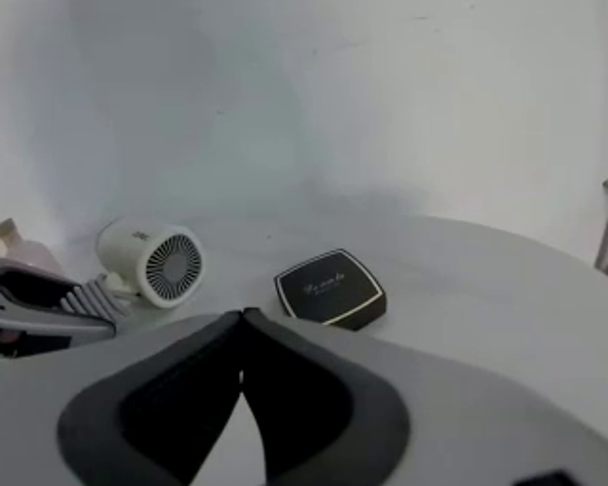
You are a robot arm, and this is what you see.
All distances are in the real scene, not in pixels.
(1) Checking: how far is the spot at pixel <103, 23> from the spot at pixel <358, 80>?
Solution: about 376 millimetres
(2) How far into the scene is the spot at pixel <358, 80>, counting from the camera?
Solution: about 373 millimetres
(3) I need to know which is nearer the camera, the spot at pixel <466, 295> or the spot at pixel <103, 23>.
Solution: the spot at pixel <466, 295>
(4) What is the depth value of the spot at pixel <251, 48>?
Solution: about 318 millimetres
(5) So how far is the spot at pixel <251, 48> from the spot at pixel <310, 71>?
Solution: about 89 millimetres
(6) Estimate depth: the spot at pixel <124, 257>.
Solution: about 223 millimetres
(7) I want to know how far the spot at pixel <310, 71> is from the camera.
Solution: about 352 millimetres
